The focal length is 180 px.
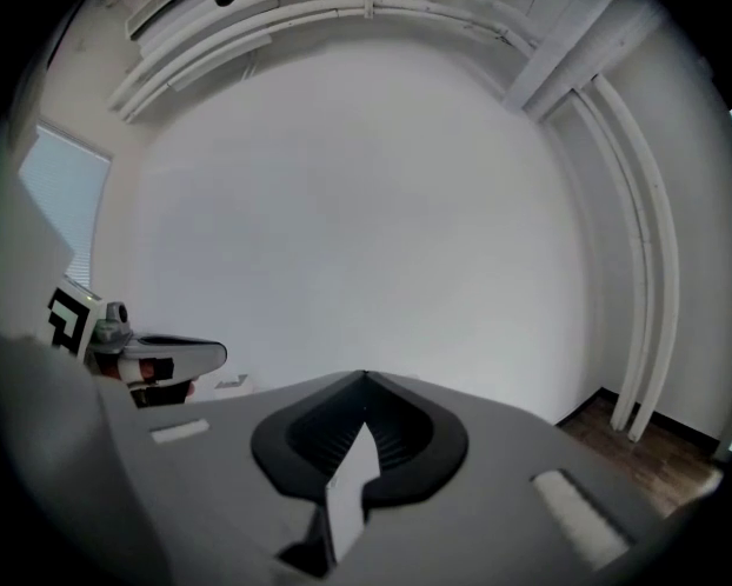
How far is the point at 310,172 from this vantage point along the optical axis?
577mm

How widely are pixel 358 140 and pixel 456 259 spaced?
0.601 meters

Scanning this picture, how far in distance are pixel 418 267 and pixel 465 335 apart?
309mm

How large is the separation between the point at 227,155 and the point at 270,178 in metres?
0.330

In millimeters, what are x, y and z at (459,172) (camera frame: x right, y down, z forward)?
(371, -477, 566)

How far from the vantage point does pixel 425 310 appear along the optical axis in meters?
0.594

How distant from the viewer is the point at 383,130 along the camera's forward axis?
1.846 feet

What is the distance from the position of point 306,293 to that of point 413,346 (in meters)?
0.418

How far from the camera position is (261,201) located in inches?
23.04

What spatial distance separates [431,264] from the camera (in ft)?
1.922

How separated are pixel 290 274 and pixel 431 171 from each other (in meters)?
0.656

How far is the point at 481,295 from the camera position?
58.7 cm

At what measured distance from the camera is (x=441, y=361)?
0.602 metres

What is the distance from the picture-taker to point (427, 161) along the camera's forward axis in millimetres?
567

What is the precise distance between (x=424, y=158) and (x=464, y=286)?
0.520m

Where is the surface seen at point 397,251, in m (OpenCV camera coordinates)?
(0.106, -0.142, 0.586)

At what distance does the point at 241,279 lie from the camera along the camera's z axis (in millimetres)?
602

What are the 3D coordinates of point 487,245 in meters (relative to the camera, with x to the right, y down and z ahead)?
(0.461, -0.177, 0.577)
